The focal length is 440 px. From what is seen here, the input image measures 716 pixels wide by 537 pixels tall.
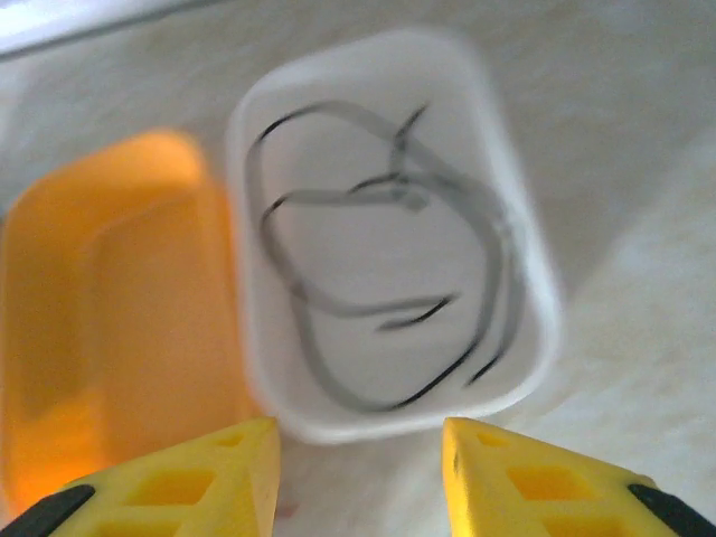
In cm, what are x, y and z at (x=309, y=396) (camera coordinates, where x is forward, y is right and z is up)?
(28.8, -3.2, -8.1)

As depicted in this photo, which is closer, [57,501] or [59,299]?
[57,501]

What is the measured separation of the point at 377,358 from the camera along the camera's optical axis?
286mm

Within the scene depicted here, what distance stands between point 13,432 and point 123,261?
14.0 cm

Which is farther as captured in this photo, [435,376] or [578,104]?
[578,104]

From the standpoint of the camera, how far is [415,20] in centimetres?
37.2

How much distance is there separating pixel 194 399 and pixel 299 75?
0.773 ft

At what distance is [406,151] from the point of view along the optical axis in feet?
1.073

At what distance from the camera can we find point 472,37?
1.158 feet

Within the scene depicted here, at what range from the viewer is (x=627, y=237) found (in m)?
0.277

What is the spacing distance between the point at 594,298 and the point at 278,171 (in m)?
0.232

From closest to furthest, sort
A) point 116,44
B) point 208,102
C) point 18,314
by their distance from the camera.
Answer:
point 18,314
point 208,102
point 116,44

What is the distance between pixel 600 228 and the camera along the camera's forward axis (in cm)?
28.2

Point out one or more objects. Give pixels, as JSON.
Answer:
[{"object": "white bin", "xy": [531, 280]}]

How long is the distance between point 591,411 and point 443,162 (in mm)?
187

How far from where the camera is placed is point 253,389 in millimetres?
232

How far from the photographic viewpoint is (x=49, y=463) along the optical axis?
27.3 centimetres

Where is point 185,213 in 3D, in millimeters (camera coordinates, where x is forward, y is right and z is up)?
(354, -140, 48)
